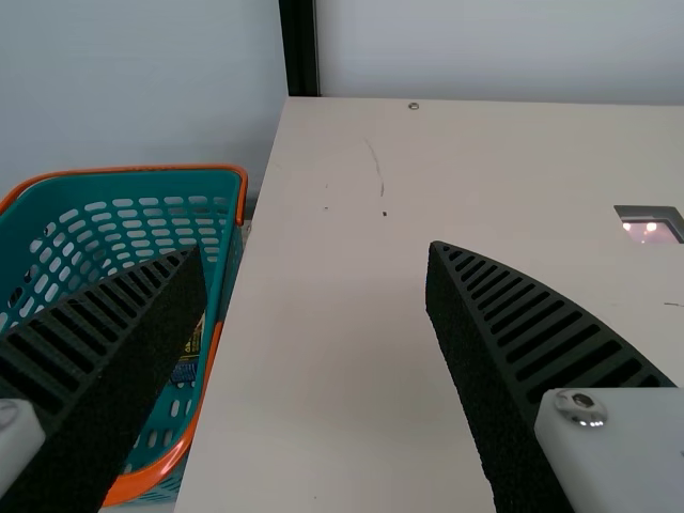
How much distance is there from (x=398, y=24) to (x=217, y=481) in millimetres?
525

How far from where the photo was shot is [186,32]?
544mm

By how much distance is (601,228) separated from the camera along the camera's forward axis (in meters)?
0.394

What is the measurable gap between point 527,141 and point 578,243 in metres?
0.158

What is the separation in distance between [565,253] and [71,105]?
0.701 meters

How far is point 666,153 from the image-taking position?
473 millimetres

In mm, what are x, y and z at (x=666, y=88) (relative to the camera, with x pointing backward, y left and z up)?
(-571, -448, 224)

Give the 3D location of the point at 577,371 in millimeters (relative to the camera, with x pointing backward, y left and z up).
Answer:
(-80, -46, -24)

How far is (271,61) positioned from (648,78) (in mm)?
514

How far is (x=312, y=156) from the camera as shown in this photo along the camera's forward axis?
465 mm

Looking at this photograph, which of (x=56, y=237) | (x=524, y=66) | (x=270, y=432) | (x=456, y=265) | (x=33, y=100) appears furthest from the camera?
(x=33, y=100)

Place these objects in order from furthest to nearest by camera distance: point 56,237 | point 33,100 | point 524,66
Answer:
point 33,100 > point 524,66 > point 56,237

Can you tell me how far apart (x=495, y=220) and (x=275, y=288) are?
21.8cm

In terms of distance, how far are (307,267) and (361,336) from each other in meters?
0.080

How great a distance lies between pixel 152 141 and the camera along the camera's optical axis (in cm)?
67.0

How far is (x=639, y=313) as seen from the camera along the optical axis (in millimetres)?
334

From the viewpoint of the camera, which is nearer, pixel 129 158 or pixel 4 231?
pixel 4 231

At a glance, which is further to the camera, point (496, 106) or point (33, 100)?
point (33, 100)

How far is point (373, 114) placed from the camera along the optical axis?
1.709ft

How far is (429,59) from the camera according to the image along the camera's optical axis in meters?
0.553

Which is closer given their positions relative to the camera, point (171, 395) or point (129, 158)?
point (171, 395)

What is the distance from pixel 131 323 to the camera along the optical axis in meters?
0.094

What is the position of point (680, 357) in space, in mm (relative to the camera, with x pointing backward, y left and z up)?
(-310, -254, -81)
